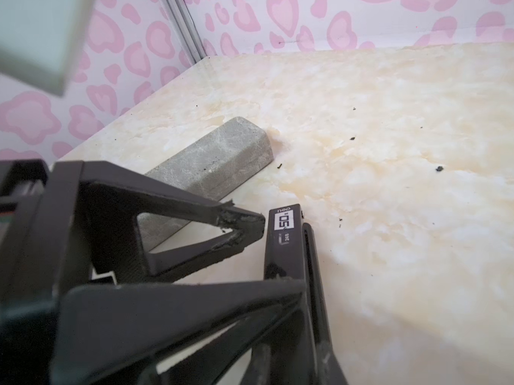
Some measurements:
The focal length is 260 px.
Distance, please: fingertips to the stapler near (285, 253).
Around 6.0 cm.
